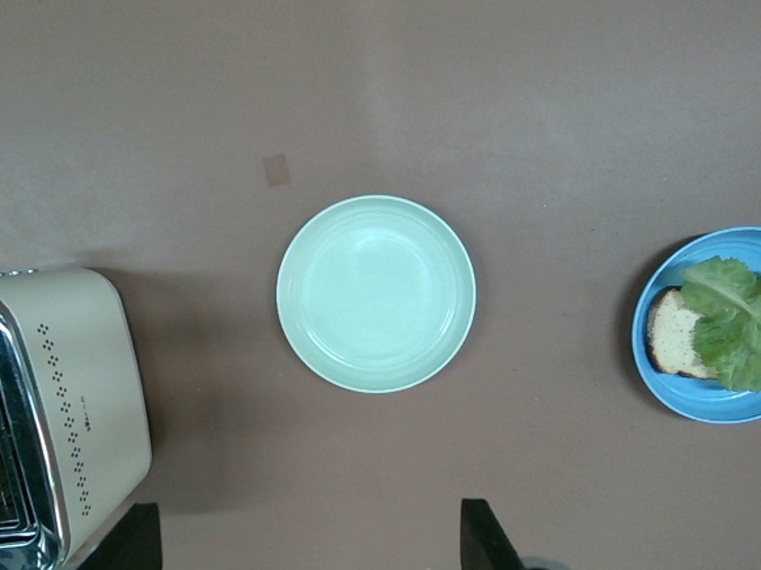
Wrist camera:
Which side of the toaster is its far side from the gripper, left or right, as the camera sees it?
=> left
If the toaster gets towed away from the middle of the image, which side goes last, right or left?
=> right
